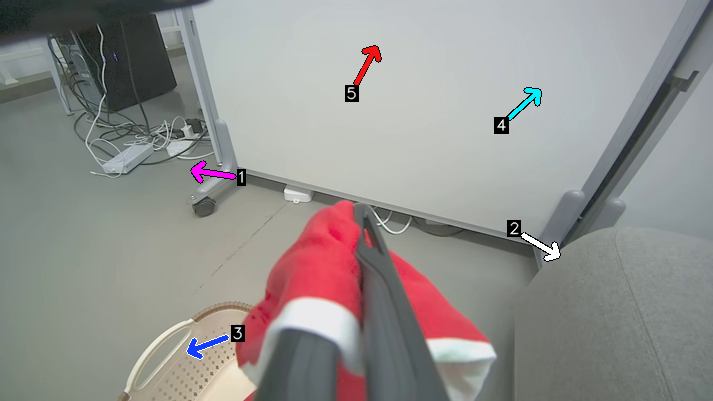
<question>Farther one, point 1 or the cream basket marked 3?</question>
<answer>point 1</answer>
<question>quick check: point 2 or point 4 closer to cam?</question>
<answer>point 2</answer>
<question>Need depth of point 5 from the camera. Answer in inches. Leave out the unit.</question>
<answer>21.7</answer>
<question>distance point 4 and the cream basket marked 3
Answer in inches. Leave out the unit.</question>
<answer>29.3</answer>
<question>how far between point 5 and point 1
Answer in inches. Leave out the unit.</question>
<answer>33.1</answer>
